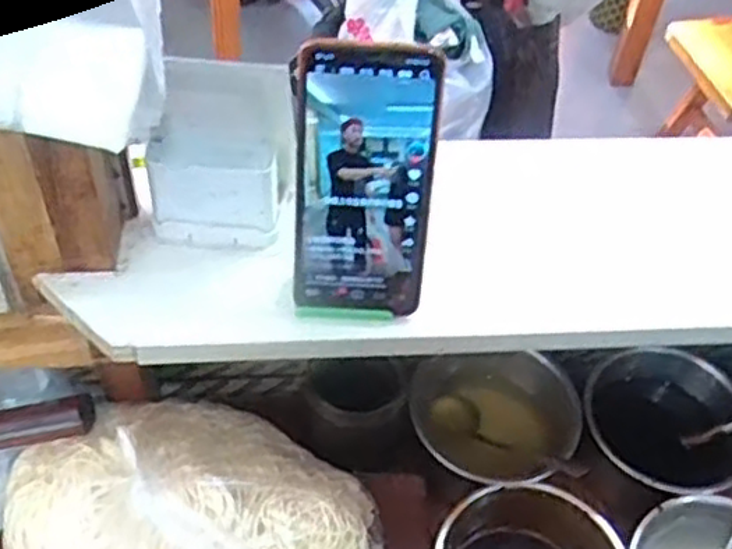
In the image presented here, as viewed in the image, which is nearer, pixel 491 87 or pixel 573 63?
pixel 491 87

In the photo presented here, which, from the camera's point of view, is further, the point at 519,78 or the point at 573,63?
the point at 573,63

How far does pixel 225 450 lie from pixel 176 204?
174 mm

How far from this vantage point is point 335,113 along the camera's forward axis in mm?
459

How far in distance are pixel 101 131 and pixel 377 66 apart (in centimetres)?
15.6

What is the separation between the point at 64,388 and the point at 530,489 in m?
0.369

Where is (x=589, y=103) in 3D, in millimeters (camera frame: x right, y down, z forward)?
(594, -455, 2284)

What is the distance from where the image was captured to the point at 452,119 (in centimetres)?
138.0

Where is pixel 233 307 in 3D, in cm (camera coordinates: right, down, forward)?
(-8.2, 2.0, 52.7)

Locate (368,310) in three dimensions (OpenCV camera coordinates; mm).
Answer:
(2, 21, 514)

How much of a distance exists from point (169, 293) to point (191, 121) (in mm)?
106

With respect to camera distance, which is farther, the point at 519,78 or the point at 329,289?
the point at 519,78

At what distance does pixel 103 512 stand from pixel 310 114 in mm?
291

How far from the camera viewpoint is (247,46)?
7.979 feet

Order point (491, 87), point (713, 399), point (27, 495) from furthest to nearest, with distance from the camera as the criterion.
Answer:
point (491, 87) > point (713, 399) > point (27, 495)

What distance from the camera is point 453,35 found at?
4.274 ft

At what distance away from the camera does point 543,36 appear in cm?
135.3

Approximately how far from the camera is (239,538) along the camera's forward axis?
0.541m

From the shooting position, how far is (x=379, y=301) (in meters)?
0.515

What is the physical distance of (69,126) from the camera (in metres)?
0.367

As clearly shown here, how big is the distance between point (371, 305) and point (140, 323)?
0.458 ft

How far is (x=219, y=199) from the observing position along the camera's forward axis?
53.7cm

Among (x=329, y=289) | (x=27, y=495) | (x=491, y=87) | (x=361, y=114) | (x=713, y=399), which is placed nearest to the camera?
(x=361, y=114)
